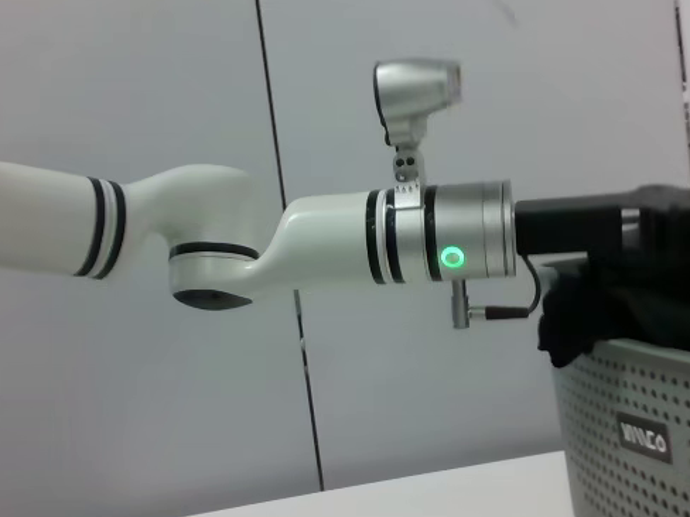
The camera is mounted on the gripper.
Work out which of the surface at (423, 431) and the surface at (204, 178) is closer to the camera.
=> The surface at (204, 178)
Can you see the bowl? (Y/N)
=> N
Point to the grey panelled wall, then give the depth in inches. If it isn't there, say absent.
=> (495, 69), 32.3 inches
